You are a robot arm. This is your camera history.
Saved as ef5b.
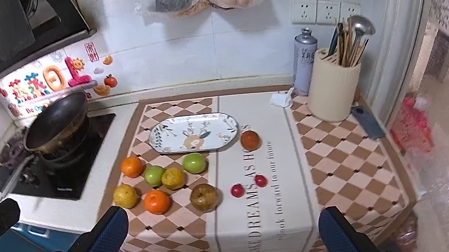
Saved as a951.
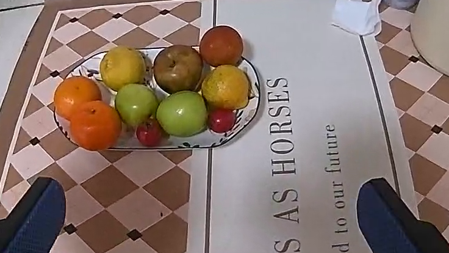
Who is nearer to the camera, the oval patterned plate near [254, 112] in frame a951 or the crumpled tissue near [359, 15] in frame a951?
the oval patterned plate
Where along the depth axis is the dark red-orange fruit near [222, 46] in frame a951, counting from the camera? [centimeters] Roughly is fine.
47 cm
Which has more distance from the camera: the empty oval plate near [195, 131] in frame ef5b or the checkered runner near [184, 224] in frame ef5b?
the empty oval plate
